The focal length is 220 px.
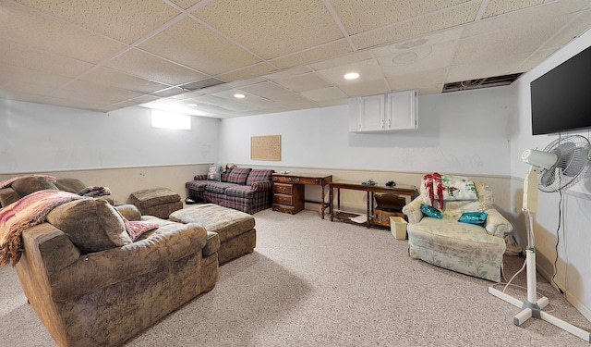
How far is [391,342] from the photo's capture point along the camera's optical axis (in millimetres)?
1457

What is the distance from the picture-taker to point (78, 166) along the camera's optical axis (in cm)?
410

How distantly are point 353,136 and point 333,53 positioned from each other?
2382mm

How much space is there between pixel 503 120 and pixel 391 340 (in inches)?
133

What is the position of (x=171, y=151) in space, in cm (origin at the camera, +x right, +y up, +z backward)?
(-309, 55, -543)

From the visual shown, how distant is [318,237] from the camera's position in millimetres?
3260

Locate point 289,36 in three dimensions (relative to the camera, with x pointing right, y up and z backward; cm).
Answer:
(-5, 110, -176)

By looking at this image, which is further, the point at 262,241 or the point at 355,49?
the point at 262,241

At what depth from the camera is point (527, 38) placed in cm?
183

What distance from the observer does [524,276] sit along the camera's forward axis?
2.21 meters

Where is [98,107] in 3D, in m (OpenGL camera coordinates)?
(-3.64, 1.21, -4.04)

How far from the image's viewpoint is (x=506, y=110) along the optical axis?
3.08 m

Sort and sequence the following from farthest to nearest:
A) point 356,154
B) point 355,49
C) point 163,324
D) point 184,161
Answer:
point 184,161, point 356,154, point 355,49, point 163,324

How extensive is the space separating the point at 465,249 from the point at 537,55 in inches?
80.3

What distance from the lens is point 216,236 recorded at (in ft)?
6.78

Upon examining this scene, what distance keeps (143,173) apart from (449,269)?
576 centimetres

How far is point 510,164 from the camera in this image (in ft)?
10.1

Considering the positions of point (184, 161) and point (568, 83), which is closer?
point (568, 83)

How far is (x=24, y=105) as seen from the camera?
11.6 feet

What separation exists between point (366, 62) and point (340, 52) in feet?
1.43

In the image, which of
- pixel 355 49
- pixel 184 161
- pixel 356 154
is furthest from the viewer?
pixel 184 161

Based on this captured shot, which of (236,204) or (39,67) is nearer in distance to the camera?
(39,67)

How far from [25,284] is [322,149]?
13.9 ft
